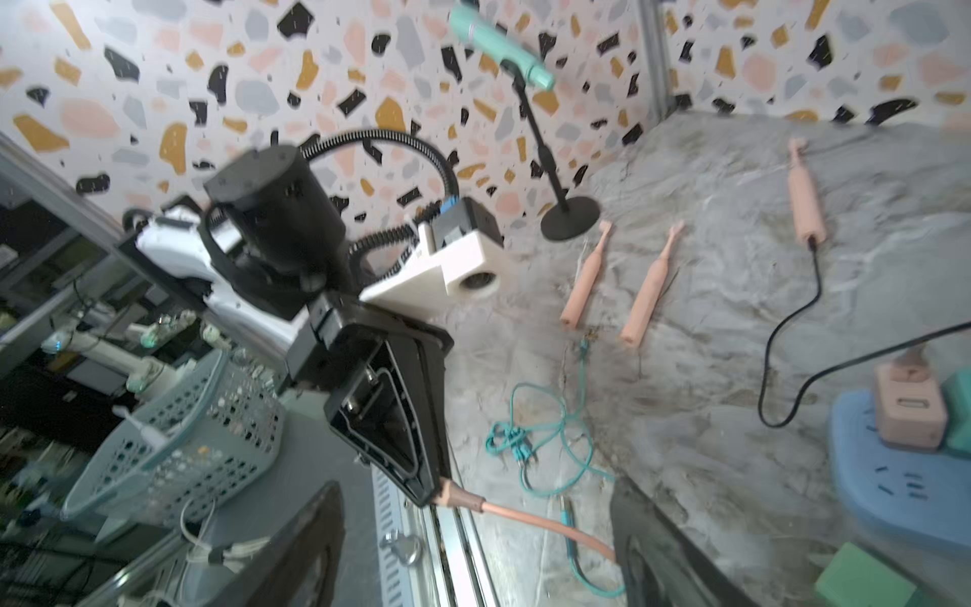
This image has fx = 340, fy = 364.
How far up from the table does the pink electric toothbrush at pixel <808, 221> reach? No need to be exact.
0.02 m
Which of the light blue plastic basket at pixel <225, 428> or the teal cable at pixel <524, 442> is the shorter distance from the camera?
the teal cable
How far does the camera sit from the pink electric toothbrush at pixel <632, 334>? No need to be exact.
0.42 m
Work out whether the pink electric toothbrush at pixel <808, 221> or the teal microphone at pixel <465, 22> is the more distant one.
the teal microphone
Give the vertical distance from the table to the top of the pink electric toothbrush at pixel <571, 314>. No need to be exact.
0.02 m
